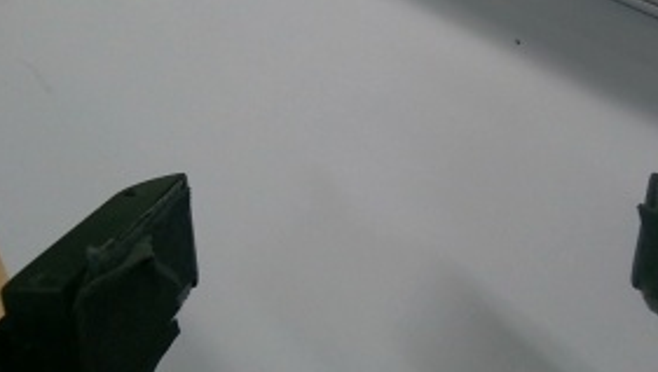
Do you think point (326, 317) or point (350, 183) is closer to the camera? -> Point (326, 317)
I'd like the distance from the camera to point (73, 120). Roughly is fine. -> 23 cm
Say which is more distant from the camera: point (90, 33) or point (258, 368). -> Point (90, 33)
Checking: how far is point (399, 202) from my camera right now? Roughly is fine. -> 17 cm
Range to point (265, 326)? Roughly is fine. -> 16 cm
